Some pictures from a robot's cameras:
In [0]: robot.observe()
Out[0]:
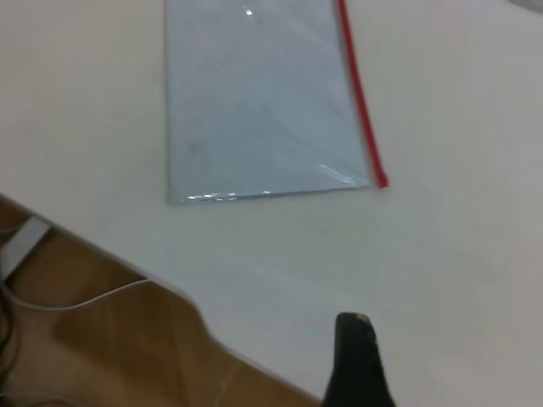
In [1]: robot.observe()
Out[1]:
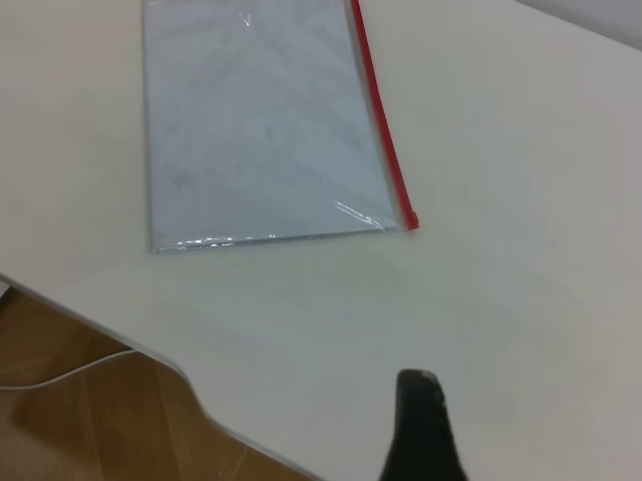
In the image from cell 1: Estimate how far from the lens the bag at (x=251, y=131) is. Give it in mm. 593 mm
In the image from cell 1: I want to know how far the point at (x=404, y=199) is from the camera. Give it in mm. 569 mm
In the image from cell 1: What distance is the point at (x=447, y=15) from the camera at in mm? 704 mm
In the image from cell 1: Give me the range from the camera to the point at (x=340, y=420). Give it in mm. 462 mm
